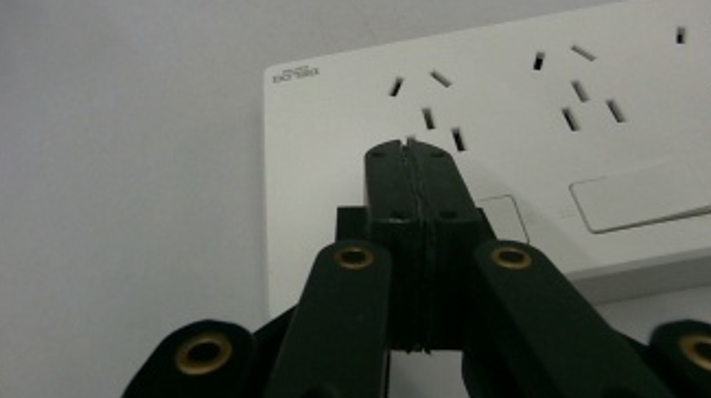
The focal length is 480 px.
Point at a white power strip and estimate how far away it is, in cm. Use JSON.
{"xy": [624, 116], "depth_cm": 12.7}
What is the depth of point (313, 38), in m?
0.197
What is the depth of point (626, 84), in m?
0.134
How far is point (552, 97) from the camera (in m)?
0.134
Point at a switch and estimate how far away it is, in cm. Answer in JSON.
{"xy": [655, 195], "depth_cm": 11.3}
